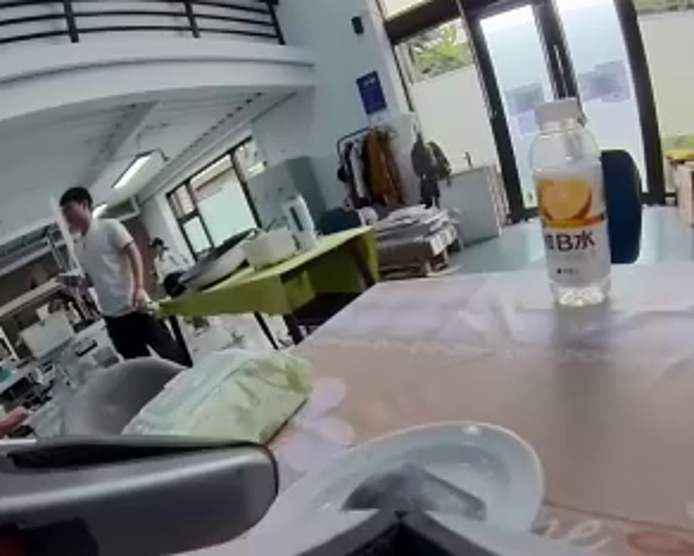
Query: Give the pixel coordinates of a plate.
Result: (507, 464)
